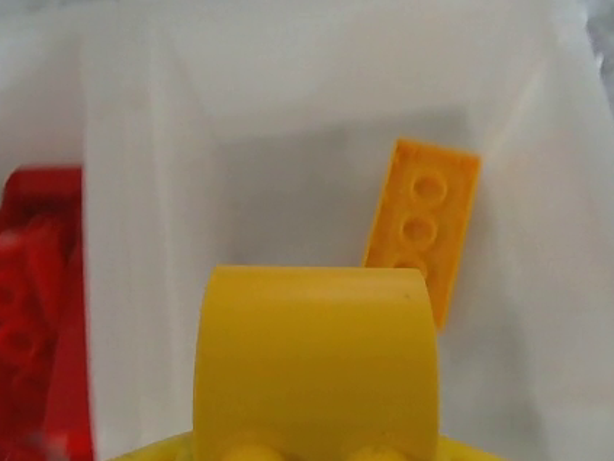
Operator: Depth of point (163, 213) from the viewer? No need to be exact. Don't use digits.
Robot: Five inches
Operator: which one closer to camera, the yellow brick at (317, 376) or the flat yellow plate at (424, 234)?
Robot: The yellow brick
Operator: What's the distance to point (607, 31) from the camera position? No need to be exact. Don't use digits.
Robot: Nine inches
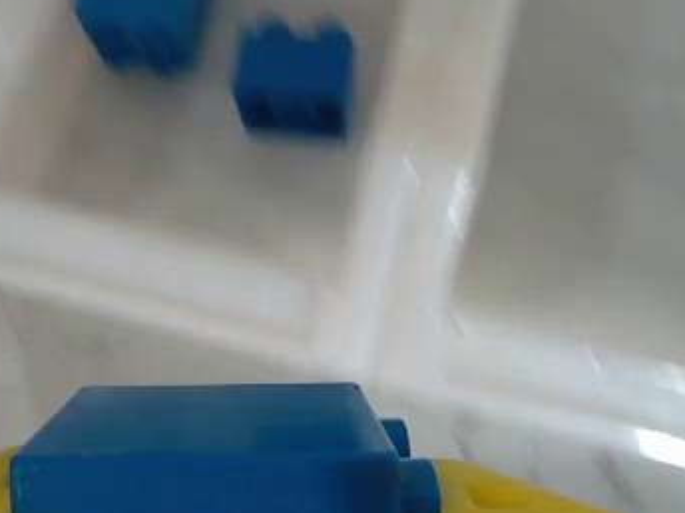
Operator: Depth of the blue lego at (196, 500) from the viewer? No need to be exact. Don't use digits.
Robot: Three inches
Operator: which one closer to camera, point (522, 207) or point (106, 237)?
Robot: Point (106, 237)
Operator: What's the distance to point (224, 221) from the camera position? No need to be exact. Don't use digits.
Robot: Nine inches
